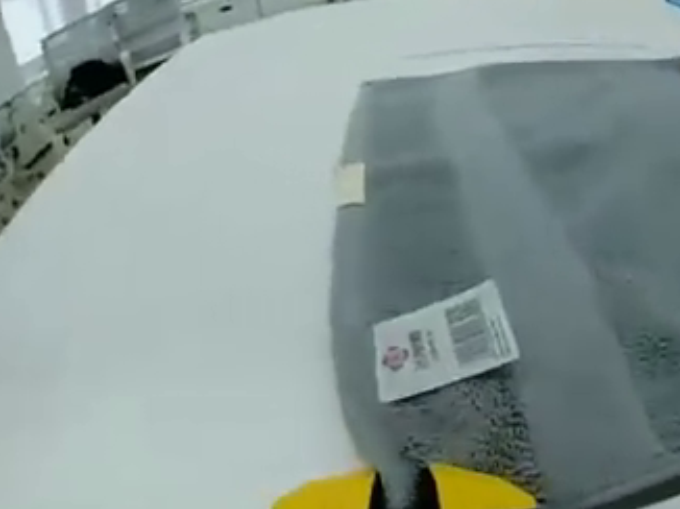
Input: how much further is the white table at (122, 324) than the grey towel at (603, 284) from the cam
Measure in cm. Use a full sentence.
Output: The difference in camera distance, the white table at (122, 324) minus the grey towel at (603, 284), is 6.3 centimetres.
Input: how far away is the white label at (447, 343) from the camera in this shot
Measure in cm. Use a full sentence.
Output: The white label at (447, 343) is at a depth of 14.7 centimetres.
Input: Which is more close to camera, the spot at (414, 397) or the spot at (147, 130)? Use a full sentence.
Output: Measured from the camera, the closer of the spot at (414, 397) and the spot at (147, 130) is the spot at (414, 397).
